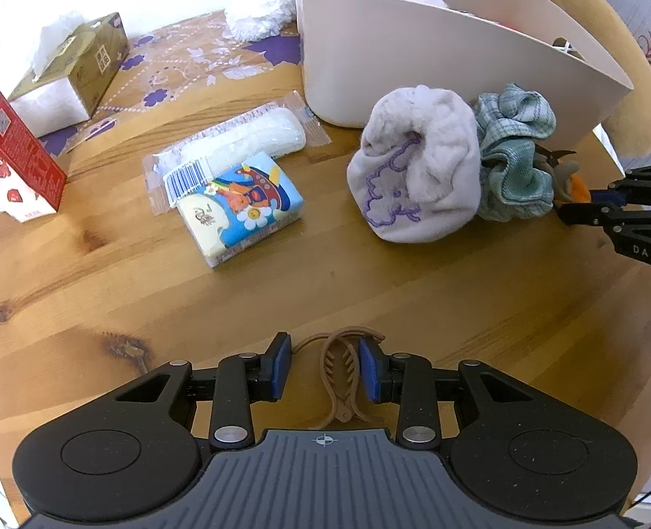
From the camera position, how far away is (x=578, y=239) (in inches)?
8.44

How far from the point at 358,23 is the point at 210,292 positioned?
0.17m

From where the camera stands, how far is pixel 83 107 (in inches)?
8.32

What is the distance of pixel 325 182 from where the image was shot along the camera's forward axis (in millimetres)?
212

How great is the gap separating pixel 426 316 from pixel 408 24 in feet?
0.55

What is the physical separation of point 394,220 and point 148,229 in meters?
0.16

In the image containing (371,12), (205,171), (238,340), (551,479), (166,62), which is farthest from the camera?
(166,62)

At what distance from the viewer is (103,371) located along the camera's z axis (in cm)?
15.4

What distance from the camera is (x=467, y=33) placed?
0.418ft

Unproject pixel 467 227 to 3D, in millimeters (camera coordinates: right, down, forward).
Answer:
(100, -26, 207)

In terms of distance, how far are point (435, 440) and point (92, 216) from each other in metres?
0.25

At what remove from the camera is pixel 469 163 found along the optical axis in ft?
0.40

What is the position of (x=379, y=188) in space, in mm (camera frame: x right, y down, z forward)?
(31, -43, 177)

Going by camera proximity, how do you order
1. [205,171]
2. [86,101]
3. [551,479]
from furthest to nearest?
[86,101] > [205,171] > [551,479]

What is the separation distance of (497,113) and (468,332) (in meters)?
0.13

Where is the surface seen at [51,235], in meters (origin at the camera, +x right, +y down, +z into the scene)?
(-0.219, -0.023, 0.183)

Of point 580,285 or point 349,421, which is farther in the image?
point 580,285

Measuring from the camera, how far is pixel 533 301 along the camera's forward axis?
0.623 ft

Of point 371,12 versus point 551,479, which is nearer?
point 551,479

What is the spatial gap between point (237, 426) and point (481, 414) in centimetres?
5.6

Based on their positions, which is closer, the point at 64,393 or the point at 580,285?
the point at 64,393

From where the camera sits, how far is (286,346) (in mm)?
130

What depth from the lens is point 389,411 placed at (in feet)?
0.51
